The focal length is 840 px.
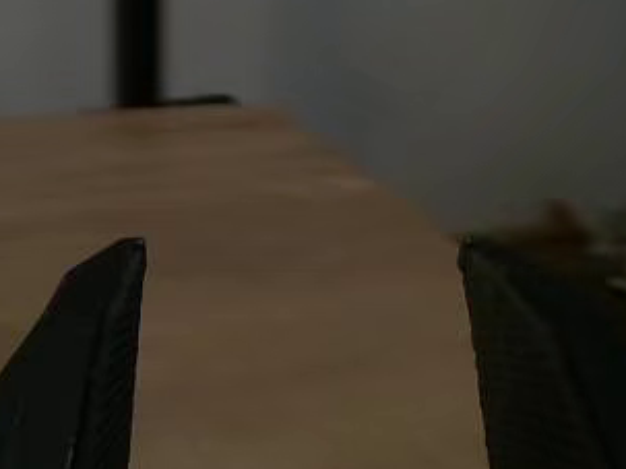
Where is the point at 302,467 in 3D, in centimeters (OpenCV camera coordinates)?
(-0.5, 8.3, 31.3)

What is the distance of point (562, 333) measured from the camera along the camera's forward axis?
0.086m

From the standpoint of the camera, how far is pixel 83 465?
7.2cm

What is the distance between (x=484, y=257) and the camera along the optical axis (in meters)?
0.104

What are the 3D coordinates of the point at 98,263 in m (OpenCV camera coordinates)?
(-0.024, 0.003, 0.093)

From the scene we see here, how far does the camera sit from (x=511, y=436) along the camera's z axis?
0.306ft

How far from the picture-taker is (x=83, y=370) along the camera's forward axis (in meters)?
0.074

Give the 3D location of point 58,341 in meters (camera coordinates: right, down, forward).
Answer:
(-0.023, 0.010, 0.076)

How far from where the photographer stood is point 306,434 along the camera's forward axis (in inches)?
12.95

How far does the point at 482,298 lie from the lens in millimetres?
104

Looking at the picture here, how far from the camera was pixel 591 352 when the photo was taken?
84mm

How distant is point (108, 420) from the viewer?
0.081 meters
